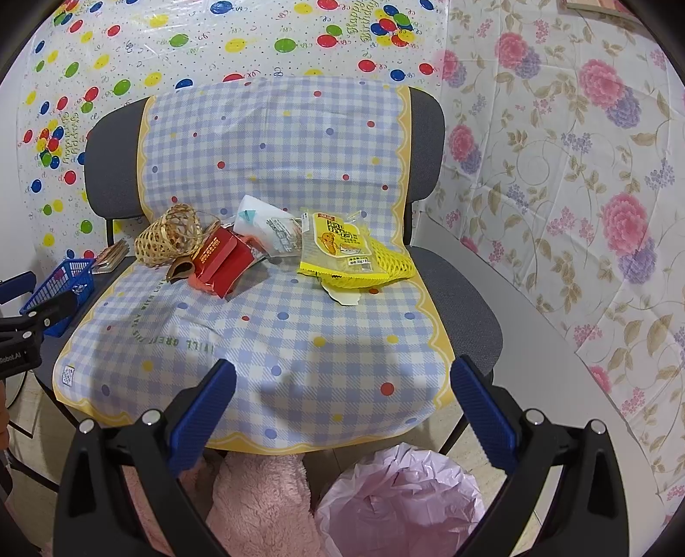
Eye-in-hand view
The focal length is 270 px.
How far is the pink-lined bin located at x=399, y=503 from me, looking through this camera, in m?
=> 0.360
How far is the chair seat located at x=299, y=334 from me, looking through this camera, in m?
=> 0.315
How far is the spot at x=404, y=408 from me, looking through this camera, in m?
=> 0.269
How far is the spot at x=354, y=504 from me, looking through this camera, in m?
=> 0.370
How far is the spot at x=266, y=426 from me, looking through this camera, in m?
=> 0.262
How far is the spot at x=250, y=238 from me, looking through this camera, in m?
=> 0.385
